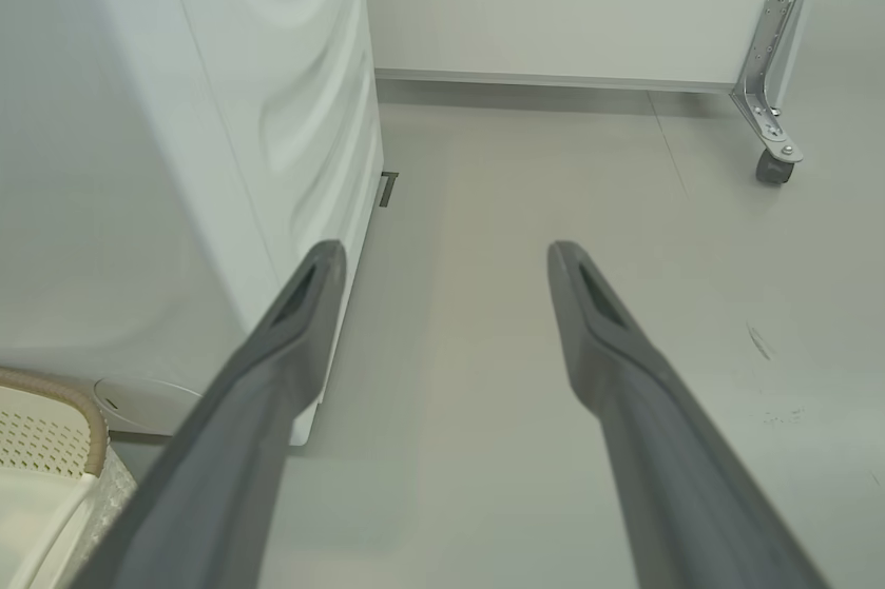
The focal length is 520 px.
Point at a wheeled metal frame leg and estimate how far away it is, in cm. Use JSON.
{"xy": [780, 155], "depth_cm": 69.9}
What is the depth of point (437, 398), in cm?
51.2
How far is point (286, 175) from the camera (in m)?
0.376
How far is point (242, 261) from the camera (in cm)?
31.2
